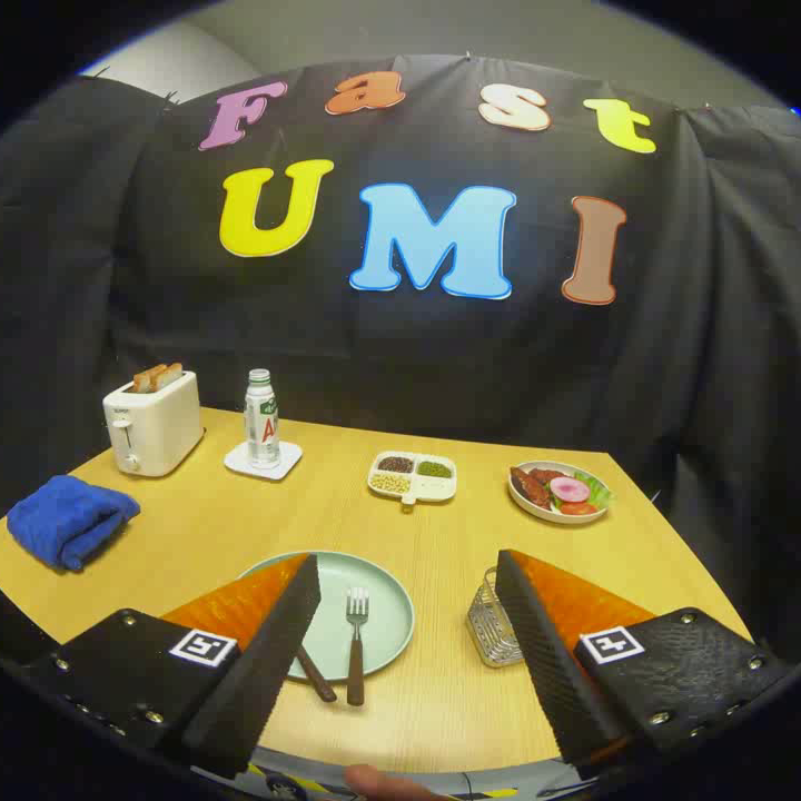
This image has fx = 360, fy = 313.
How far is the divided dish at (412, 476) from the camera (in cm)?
64.7
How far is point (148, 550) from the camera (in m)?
0.378
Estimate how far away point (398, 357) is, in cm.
80.4
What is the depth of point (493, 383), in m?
0.796
